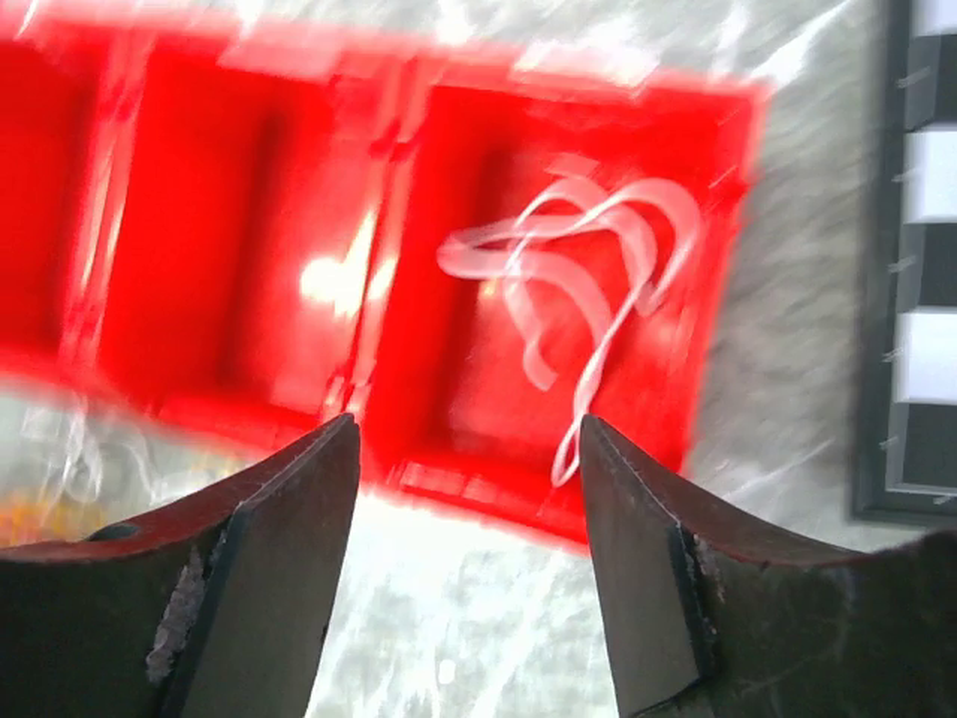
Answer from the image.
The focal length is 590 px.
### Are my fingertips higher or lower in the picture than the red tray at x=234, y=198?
The fingertips are lower in the picture.

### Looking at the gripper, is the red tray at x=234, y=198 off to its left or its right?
To line up with the red tray, the gripper must shift left.

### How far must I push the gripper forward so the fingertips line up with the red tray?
Along where the gripper points, the separation between its tips and the red tray is 6.5 in.

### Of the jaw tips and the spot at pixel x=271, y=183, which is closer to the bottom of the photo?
The jaw tips are closer to the bottom edge than the spot at pixel x=271, y=183.

